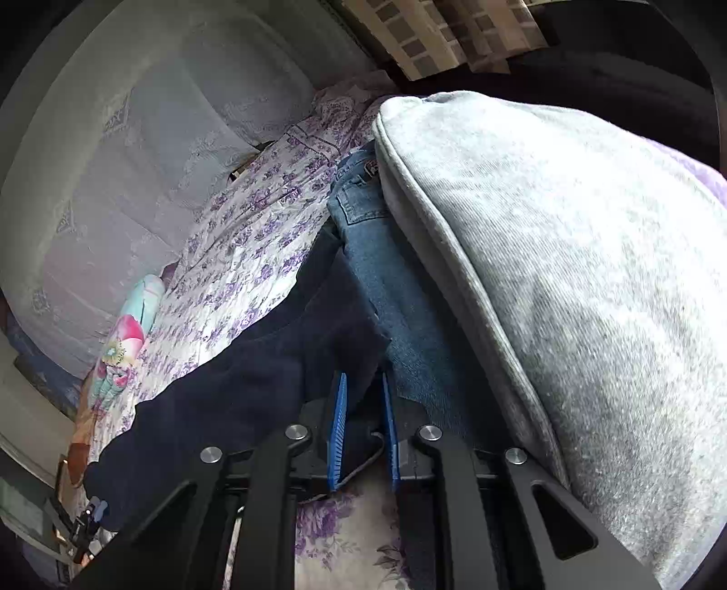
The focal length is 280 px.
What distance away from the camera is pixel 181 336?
0.440 meters

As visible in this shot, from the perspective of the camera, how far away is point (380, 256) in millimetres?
155

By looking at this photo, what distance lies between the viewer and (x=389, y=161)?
0.504 ft

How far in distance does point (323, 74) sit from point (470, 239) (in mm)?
798

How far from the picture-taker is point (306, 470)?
0.063m

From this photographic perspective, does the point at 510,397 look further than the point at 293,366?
No

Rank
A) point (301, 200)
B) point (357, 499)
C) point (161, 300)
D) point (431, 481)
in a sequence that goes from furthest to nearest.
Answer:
point (161, 300) > point (301, 200) > point (357, 499) > point (431, 481)

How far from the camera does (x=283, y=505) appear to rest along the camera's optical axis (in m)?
0.049

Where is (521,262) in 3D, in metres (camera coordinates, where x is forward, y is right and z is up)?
(0.074, 0.046, 0.014)

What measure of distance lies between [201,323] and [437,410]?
1.420 ft

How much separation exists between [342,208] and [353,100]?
1.614 ft

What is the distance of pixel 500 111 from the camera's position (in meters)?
0.154

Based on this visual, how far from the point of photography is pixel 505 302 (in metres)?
0.073

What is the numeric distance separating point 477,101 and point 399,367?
0.762ft

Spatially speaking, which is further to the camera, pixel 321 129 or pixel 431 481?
pixel 321 129

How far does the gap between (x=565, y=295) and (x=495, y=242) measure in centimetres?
2.9

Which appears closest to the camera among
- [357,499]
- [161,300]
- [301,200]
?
[357,499]

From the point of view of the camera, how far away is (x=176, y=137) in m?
0.546

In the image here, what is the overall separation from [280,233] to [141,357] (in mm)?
559

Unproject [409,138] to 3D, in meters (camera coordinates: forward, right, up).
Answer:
(0.160, 0.029, 0.114)

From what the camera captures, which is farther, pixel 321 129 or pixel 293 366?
pixel 321 129

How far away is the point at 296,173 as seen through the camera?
565mm

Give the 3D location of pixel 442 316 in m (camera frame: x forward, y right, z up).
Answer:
(0.115, 0.032, -0.003)
